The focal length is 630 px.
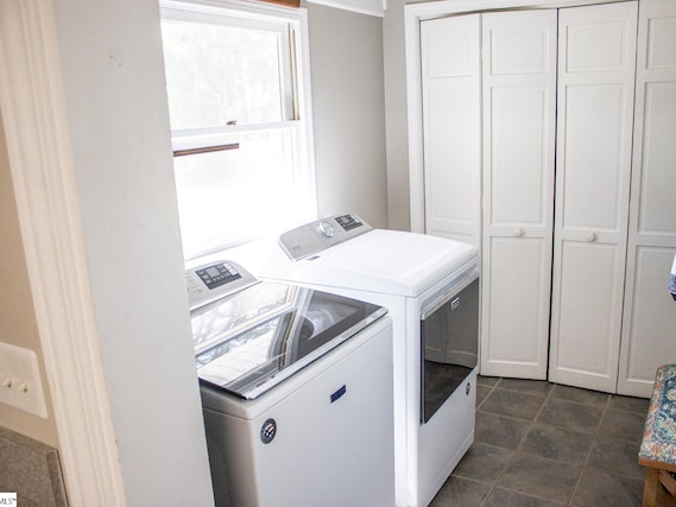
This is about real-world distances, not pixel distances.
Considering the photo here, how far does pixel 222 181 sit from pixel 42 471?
1655mm

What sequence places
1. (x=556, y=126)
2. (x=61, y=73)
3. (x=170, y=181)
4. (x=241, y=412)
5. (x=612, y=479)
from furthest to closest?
1. (x=556, y=126)
2. (x=612, y=479)
3. (x=241, y=412)
4. (x=170, y=181)
5. (x=61, y=73)

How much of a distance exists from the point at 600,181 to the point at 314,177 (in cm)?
142

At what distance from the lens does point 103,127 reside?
95 centimetres

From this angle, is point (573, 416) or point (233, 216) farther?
point (573, 416)

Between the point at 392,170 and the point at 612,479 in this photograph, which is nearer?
the point at 612,479

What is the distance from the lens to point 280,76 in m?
2.79

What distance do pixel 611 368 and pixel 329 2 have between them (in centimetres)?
232

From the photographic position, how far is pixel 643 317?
3158mm

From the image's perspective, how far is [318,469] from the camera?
1719 millimetres

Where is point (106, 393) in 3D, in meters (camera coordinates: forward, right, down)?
(1.00, -0.36, 0.22)

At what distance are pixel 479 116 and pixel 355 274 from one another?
1.40m

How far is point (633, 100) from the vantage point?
2952mm

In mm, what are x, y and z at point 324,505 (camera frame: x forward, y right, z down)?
(1761, -36, 699)

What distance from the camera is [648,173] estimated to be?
118 inches

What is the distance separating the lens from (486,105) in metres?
3.22

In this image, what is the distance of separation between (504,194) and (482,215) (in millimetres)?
158

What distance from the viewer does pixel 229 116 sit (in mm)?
2558

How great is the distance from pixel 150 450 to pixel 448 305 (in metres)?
1.56

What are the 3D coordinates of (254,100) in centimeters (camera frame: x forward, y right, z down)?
(268, -35, -65)

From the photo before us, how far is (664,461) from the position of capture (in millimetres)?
2146

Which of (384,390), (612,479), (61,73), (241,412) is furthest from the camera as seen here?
(612,479)

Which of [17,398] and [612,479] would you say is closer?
[17,398]
